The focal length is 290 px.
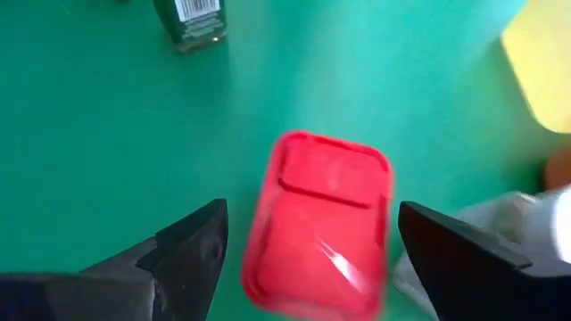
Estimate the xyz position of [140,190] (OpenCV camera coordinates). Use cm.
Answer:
(-9.5, 1.8, 18.3)

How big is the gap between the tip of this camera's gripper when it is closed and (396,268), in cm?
9.8

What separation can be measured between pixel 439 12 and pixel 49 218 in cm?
36.1

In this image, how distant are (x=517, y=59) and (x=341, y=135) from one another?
0.185m

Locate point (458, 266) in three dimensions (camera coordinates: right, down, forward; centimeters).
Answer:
(4.3, 2.7, 7.4)

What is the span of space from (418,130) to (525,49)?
128mm

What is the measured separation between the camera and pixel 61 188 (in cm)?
17.8

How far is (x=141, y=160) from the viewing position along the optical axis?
0.190 meters

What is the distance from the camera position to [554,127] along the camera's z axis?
22.4cm

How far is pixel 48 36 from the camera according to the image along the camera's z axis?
0.223 m

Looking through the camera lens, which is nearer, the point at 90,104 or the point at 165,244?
the point at 165,244

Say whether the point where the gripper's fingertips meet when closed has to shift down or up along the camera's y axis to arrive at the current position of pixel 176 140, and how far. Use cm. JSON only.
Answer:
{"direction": "up", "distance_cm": 3.3}

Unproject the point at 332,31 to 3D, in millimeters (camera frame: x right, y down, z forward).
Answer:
(39, -116, 257)

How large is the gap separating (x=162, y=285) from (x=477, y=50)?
0.317m

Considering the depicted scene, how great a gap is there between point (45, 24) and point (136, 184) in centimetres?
16.3

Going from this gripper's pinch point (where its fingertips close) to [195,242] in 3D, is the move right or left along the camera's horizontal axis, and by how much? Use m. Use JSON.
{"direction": "left", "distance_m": 0.035}

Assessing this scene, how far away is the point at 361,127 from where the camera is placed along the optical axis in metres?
0.219

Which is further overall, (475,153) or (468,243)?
(475,153)

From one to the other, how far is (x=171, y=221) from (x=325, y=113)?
0.431 ft

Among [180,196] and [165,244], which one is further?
[180,196]

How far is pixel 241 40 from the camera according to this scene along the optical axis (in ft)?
0.793

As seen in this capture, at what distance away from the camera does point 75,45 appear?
22.2 cm

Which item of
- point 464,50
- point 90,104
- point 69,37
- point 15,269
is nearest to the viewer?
point 15,269

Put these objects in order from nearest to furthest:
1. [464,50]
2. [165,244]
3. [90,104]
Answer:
[165,244] → [90,104] → [464,50]

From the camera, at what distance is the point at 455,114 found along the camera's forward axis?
23.3cm

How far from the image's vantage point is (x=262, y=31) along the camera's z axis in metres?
0.248

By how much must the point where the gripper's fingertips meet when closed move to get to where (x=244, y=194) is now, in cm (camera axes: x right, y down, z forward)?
(-4.0, 0.3, 7.9)
